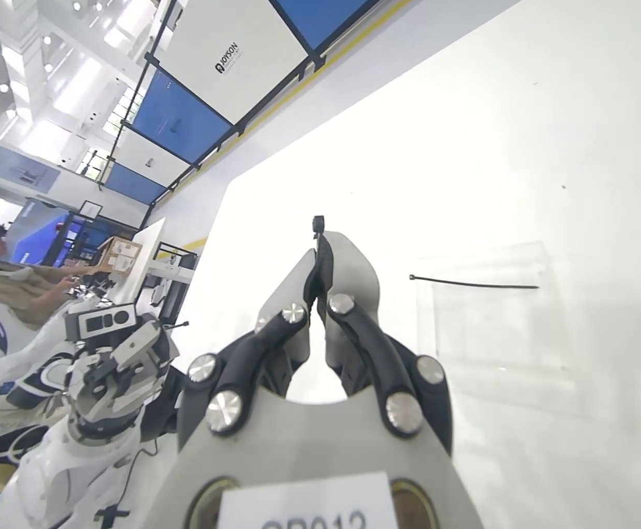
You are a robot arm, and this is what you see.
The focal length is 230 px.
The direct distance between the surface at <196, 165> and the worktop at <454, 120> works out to 417 centimeters.
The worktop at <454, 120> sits 29 centimeters from the camera.
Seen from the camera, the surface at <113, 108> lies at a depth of 381 centimeters.
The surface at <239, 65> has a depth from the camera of 219 centimeters.
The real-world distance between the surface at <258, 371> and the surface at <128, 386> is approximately 29 centimeters.
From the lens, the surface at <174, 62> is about 220 centimeters away.
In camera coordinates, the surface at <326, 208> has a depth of 42 centimeters.
